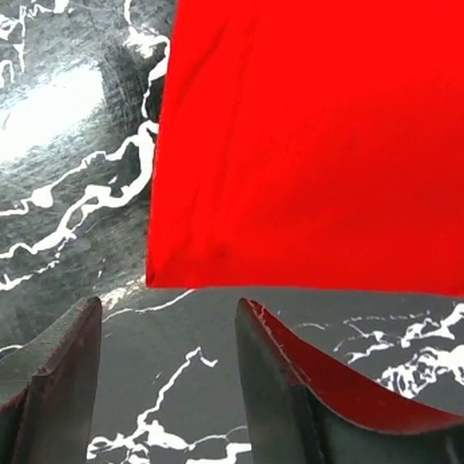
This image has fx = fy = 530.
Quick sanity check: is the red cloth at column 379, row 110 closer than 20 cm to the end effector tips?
yep
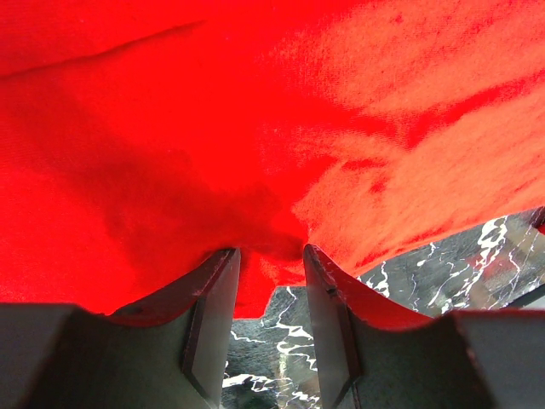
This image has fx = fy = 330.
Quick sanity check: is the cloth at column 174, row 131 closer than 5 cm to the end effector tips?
nope
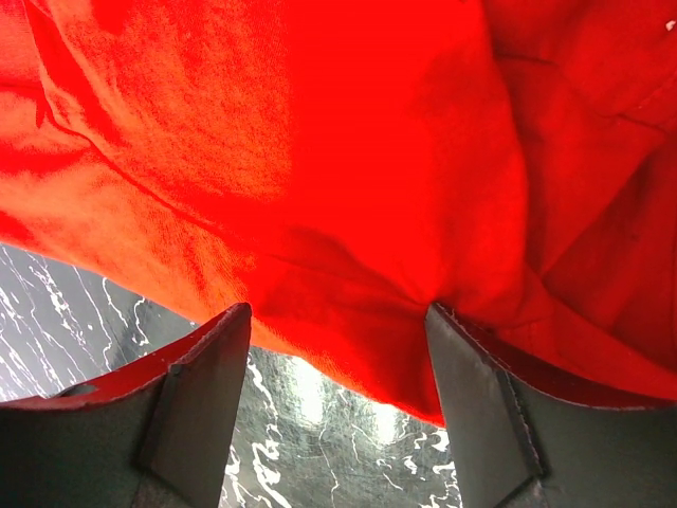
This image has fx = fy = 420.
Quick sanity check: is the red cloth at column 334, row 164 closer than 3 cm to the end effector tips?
nope
